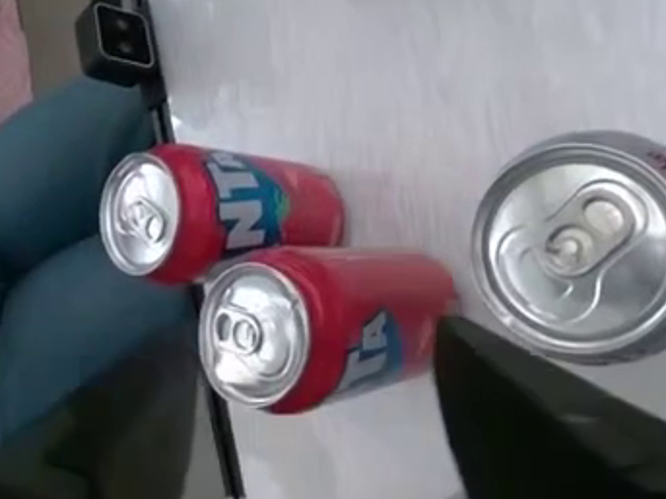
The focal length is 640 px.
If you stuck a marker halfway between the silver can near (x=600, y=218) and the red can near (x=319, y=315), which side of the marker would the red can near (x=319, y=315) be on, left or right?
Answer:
left
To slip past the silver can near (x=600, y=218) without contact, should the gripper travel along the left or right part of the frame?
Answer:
left
